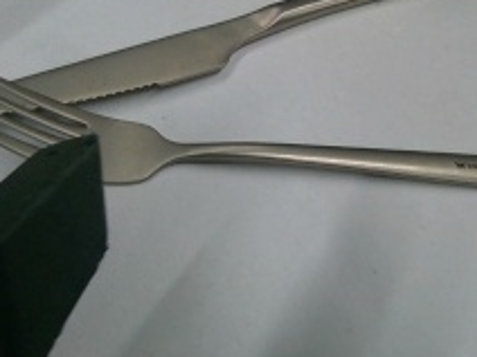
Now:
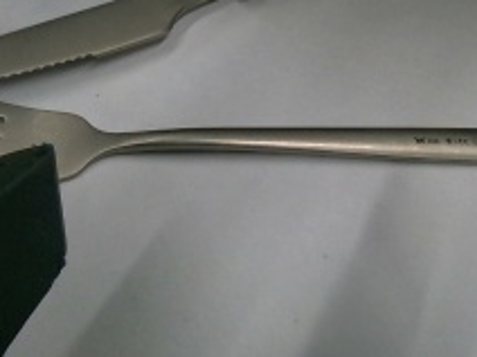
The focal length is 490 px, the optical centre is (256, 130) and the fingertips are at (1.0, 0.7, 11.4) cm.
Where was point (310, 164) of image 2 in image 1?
[357, 181]
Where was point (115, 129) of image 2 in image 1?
[182, 139]
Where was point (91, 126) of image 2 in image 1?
[161, 136]
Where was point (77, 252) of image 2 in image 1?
[145, 249]
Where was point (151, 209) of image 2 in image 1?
[212, 213]
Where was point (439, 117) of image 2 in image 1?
[476, 145]
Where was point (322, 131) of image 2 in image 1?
[368, 151]
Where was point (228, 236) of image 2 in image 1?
[280, 242]
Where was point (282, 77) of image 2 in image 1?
[329, 103]
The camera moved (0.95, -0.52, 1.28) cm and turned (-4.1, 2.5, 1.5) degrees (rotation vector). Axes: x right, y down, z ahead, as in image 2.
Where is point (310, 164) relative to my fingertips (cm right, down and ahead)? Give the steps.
Same point in image 1: (357, 181)
Lens distortion: small
Without the rotation = (357, 181) rotated by (4.1, -2.5, -1.5) degrees = (335, 143)
Shift in x = 335 - 310 = 25 px
Pixels from centre = 335 - 256 = 79 px
Depth = (focal length * move right - pixels from centre * move ahead) / shift = (490 * 0.95 - 79 * 1.28) / 25 = (465.5 - 101.12) / 25 = 364.38 / 25 = 14.6 cm
Right of the camera = (x - centre x) * depth / focal length = (310 - 256) * 14.6 / 490 = 1.6 cm
Down from the camera = (y - centre y) * depth / focal length = (164 - 130) * 14.6 / 490 = 1.0 cm
From the fingertips = (right, down, depth) - fingertips = (1.6, 1.0, 14.6) - (1.0, 0.7, 11.4) = (0.6, 0.3, 3.2) cm
Is that point where the fingertips would close? no
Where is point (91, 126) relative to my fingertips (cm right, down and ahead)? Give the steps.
Same point in image 1: (161, 136)
Lens distortion: small
Without the rotation = (161, 136) rotated by (4.1, -2.5, -1.5) degrees = (138, 104)
Shift in x = 138 - 91 = 47 px
Pixels from centre = 138 - 256 = -118 px
Depth = (focal length * move right - pixels from centre * move ahead) / shift = (490 * 0.95 - (-118) * 1.28) / 47 = (465.5 - (-151.04)) / 47 = 616.54 / 47 = 13.1 cm
Right of the camera = (x - centre x) * depth / focal length = (91 - 256) * 13.1 / 490 = -4.4 cm
Down from the camera = (y - centre y) * depth / focal length = (126 - 130) * 13.1 / 490 = -0.1 cm
From the fingertips = (right, down, depth) - fingertips = (-4.4, -0.1, 13.1) - (1.0, 0.7, 11.4) = (-5.4, -0.8, 1.7) cm
Is that point where the fingertips would close? no
